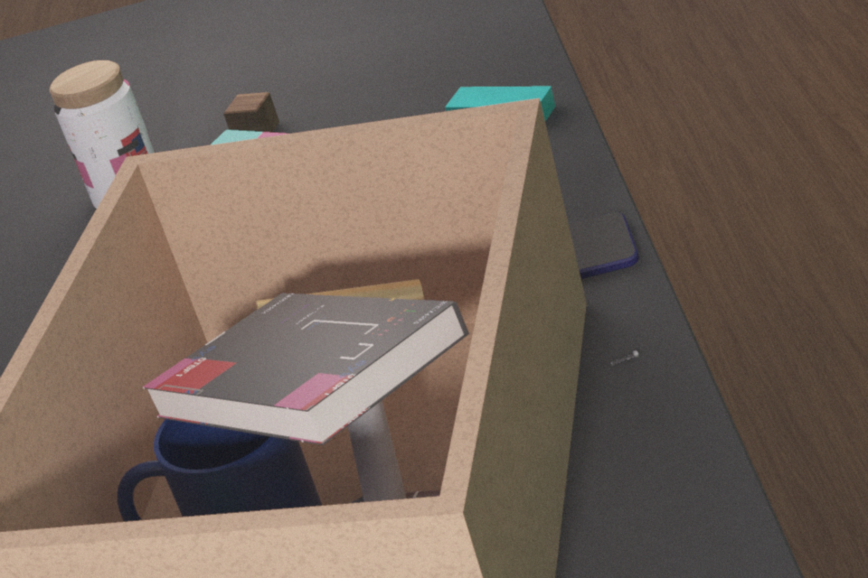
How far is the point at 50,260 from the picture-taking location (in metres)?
1.423

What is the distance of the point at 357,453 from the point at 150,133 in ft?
2.251

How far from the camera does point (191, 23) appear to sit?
5.871ft

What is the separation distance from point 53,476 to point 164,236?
0.250 m

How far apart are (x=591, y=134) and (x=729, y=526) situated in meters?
0.501

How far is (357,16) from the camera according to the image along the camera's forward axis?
169.8 centimetres

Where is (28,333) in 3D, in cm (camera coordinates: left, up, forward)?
(24.6, -2.7, 99.3)

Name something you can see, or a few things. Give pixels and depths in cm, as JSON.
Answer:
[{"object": "jar", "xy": [99, 122], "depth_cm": 140.7}]

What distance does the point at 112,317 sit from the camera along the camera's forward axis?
1.082 meters

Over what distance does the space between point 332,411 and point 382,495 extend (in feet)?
0.333

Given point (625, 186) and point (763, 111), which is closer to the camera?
point (625, 186)

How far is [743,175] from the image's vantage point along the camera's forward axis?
2500mm

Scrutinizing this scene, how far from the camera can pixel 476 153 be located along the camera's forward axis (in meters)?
1.104

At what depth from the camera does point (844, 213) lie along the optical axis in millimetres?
2353

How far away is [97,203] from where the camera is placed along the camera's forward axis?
57.56 inches

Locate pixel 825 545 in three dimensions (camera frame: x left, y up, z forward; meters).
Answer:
(-0.438, -0.287, 1.828)

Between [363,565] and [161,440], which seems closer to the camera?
[363,565]

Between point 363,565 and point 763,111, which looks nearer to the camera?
point 363,565
